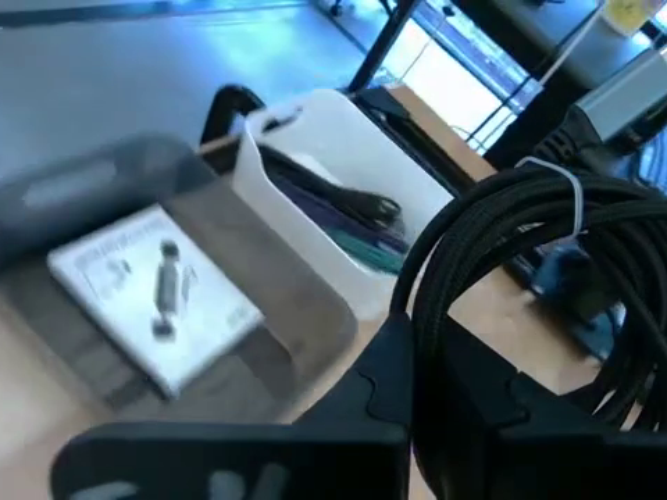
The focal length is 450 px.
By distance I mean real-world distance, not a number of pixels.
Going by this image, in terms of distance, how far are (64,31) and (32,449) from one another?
74.32 inches

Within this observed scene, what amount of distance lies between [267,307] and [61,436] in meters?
0.150

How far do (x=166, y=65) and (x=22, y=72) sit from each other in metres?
0.496

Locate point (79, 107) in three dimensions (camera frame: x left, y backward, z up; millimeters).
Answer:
(831, -1529, 468)

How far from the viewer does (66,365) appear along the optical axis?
280 mm

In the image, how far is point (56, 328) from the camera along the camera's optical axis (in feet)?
0.937

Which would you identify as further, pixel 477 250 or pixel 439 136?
pixel 439 136

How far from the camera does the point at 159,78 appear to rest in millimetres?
1774

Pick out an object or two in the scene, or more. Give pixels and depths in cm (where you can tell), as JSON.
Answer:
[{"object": "black coiled cable", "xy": [567, 293]}, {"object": "white card", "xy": [157, 297], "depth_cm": 31.0}]

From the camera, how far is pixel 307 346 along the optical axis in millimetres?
334

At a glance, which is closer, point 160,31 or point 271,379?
point 271,379

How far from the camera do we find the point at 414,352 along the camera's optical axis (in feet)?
0.277

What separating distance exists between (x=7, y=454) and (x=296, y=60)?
229.0 centimetres

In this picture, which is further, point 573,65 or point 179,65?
point 179,65

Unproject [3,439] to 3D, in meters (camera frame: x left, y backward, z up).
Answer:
(0.177, -0.251, -0.102)

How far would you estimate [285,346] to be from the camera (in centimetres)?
34.9

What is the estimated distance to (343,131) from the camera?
0.455m

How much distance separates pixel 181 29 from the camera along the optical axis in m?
2.010
